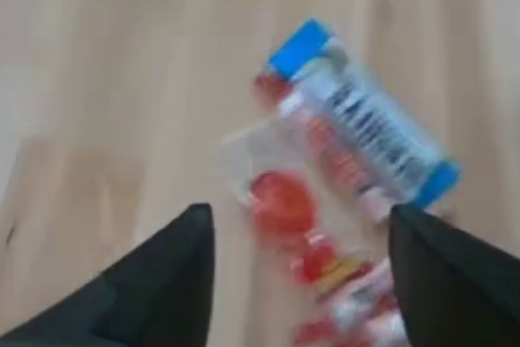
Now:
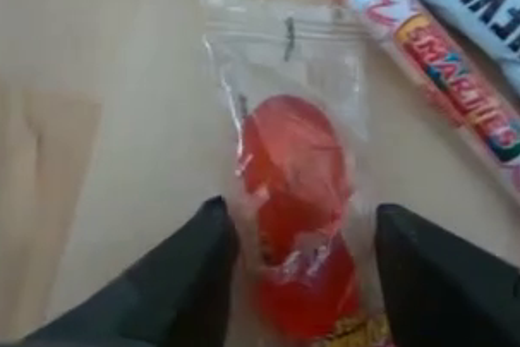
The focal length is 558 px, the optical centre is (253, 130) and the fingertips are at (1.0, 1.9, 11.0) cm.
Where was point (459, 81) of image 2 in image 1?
[335, 155]
